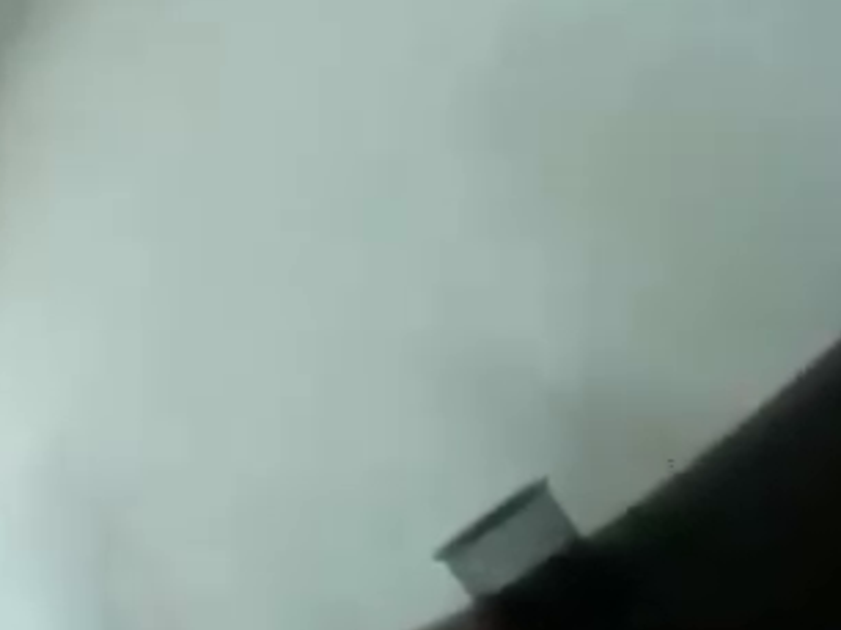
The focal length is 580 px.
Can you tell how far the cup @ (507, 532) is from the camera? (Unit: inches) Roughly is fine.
Roughly 13 in.
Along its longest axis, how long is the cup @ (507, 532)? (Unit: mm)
around 79 mm
